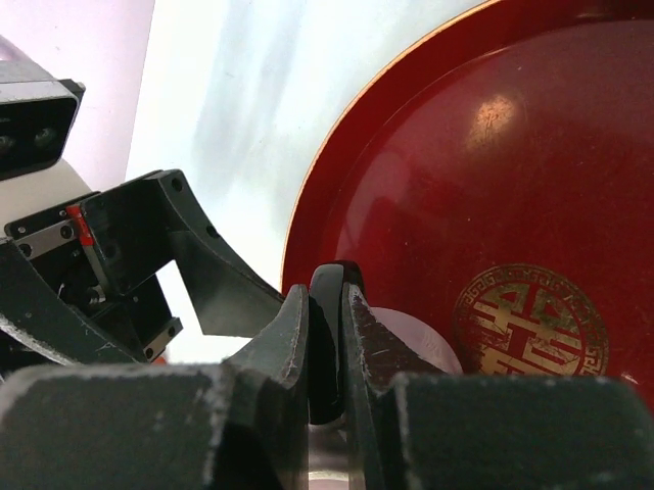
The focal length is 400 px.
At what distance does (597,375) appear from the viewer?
3.4 cm

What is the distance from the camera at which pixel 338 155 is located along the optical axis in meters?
0.248

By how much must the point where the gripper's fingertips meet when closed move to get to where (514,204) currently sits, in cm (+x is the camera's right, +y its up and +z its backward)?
(8.6, 3.7, -3.5)

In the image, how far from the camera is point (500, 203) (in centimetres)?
18.9

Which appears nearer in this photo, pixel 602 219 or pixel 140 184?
pixel 602 219

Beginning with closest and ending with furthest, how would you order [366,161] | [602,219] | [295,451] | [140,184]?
[295,451] → [602,219] → [140,184] → [366,161]

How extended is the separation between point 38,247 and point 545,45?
23.3 cm

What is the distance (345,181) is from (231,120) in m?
0.166

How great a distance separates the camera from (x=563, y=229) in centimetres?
16.9

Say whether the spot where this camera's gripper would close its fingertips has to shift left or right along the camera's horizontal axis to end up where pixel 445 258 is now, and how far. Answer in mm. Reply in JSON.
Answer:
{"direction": "right", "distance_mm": 60}

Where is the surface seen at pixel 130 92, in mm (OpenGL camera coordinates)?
(-288, 222, -566)

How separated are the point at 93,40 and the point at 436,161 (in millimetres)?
520

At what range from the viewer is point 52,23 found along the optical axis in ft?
1.575

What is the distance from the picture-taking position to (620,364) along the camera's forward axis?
0.155 meters

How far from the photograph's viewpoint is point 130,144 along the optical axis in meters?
0.601

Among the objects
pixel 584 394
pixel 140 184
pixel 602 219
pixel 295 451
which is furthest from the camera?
pixel 140 184

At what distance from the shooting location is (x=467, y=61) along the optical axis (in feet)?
0.654

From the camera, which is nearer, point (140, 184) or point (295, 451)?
point (295, 451)

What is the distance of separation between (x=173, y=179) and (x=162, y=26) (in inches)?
14.56

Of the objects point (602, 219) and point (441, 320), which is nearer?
point (602, 219)

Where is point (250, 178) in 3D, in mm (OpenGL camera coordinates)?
(-69, 59, -343)

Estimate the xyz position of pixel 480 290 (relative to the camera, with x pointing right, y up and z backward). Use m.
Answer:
(0.073, -0.021, -0.195)

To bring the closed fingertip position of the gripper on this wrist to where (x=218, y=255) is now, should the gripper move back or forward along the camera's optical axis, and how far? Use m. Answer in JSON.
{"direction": "forward", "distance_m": 0.063}

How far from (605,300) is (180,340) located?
400 millimetres

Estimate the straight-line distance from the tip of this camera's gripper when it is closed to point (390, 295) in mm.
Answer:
92

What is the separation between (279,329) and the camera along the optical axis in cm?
9.9

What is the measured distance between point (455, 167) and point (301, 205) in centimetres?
10.1
